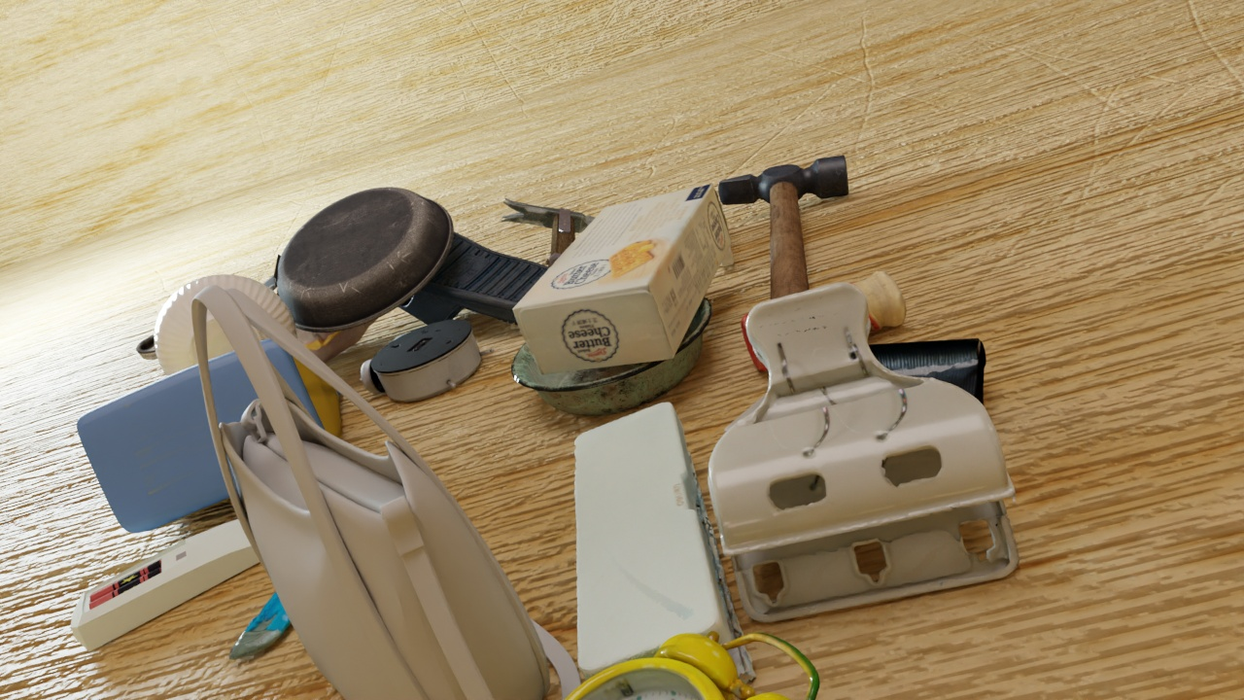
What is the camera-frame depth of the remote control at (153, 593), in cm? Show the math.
Opposite edges: (72, 631), (247, 538)
Real size across the line of sight ≈ 13.5 cm
Size in pixels = √((247 - 72)² + (631 - 538)²) = 198 px
Focal length ≈ 890 px
Depth = focal length · real size / size in pixels = 890 · 13.5 / 198 = 60.7 cm
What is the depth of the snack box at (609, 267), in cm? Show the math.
Opposite edges: (513, 311), (733, 260)
Real size across the line of sight ≈ 17.3 cm
Size in pixels = √((733 - 513)² + (311 - 260)²) = 226 px
Depth = focal length · real size / size in pixels = 890 · 17.3 / 226 = 68.1 cm
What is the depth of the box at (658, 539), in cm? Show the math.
Opposite edges: (586, 431), (651, 654)
Real size across the line of sight ≈ 12.0 cm
Size in pixels = √((651 - 586)² + (654 - 431)²) = 232 px
Depth = focal length · real size / size in pixels = 890 · 12.0 / 232 = 46.0 cm
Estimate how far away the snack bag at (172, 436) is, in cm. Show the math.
Opposite edges: (97, 480), (307, 389)
Real size across the line of sight ≈ 18.8 cm
Size in pixels = √((307 - 97)² + (480 - 389)²) = 229 px
Depth = focal length · real size / size in pixels = 890 · 18.8 / 229 = 73.1 cm
